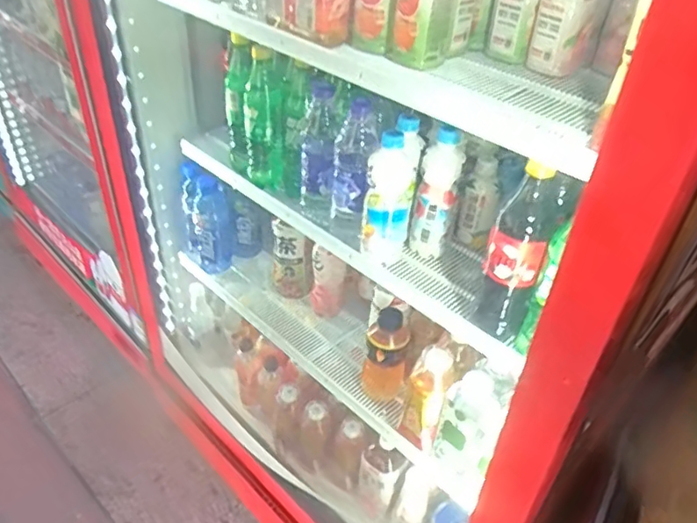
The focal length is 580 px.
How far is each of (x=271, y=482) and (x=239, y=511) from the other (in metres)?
0.100

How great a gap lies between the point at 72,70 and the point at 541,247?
3.086 feet

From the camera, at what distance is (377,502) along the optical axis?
113.7 centimetres

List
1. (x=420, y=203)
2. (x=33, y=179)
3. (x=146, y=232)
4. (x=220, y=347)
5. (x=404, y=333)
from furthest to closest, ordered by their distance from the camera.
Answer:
1. (x=33, y=179)
2. (x=220, y=347)
3. (x=146, y=232)
4. (x=404, y=333)
5. (x=420, y=203)

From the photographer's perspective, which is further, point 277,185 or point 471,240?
point 277,185

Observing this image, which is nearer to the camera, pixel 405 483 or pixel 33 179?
pixel 405 483

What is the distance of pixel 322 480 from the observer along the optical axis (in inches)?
49.37

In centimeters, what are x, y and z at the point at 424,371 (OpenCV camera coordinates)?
(11.0, 16.0, 84.9)

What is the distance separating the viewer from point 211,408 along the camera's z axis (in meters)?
1.512

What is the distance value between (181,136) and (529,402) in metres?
0.916

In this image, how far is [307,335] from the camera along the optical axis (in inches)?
51.51

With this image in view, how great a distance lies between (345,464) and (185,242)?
58.1 cm

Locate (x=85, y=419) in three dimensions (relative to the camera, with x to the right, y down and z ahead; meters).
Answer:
(-0.760, 0.458, 1.690)

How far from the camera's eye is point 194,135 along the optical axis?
122.5 cm

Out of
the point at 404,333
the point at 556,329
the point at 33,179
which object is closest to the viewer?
the point at 556,329

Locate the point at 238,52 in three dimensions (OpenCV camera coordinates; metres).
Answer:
(-0.174, -0.331, 0.926)

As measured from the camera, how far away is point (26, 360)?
1.842m

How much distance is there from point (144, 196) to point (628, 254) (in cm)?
101.6

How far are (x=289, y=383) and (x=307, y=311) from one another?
15.9cm

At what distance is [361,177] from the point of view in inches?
32.48

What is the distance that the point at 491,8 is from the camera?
76.5 centimetres

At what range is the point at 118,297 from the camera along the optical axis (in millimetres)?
1623

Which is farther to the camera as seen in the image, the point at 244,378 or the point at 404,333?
the point at 244,378
